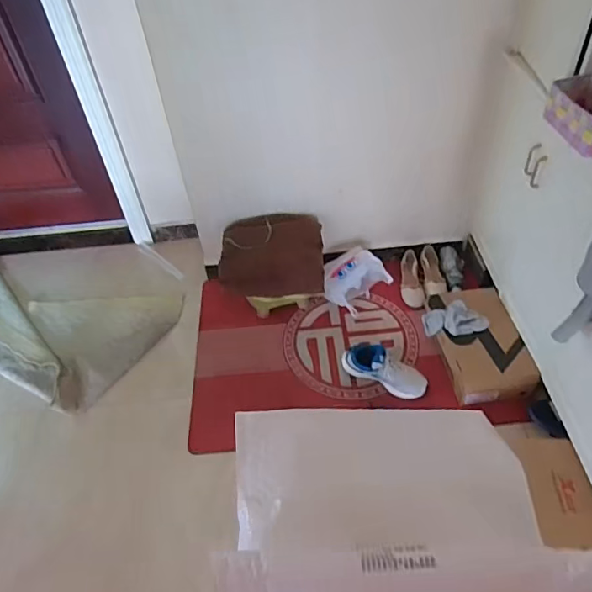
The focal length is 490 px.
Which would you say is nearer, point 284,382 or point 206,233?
point 284,382

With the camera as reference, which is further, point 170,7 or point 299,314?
point 299,314

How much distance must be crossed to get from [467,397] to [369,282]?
604 mm

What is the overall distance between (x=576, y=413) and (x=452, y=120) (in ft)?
3.662

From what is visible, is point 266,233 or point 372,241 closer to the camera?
point 266,233

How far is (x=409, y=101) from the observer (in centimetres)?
184.5

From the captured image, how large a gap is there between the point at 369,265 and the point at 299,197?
38.9cm

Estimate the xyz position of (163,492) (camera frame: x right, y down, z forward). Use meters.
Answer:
(-0.403, 0.597, 1.505)

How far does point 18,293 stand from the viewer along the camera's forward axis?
2.183 meters

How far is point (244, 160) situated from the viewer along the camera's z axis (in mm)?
1849

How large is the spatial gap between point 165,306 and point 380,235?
960 millimetres

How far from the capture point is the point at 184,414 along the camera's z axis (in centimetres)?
167.4

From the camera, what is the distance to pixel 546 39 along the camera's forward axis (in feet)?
5.190

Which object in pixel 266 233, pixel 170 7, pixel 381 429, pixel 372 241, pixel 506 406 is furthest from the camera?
pixel 372 241

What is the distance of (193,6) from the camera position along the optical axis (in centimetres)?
149.8

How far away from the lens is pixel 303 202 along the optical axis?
77.83 inches

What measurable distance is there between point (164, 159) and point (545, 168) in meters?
1.541

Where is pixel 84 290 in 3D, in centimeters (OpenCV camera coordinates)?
(-94.9, -2.5, 221.9)

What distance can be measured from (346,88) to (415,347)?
3.238ft

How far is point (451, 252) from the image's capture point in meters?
2.117

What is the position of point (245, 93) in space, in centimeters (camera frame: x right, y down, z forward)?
(-17.7, -70.2, 171.8)

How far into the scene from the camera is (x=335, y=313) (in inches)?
77.58

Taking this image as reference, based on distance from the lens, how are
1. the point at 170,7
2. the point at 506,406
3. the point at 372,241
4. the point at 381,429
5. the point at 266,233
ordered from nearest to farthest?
the point at 381,429 → the point at 170,7 → the point at 506,406 → the point at 266,233 → the point at 372,241
